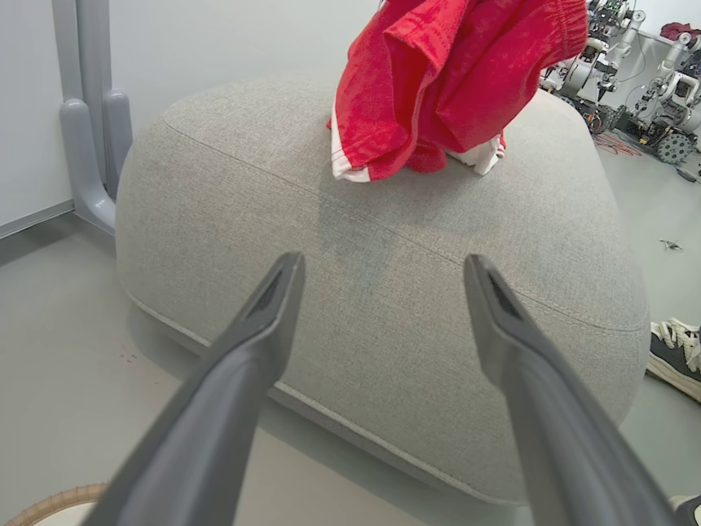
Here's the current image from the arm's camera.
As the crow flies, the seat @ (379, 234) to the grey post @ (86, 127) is 50.5 centimeters.
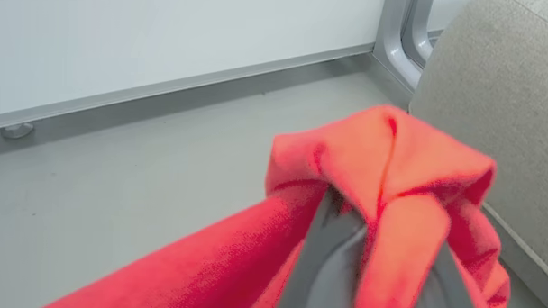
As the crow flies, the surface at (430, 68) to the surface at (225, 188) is 31.6 centimeters.
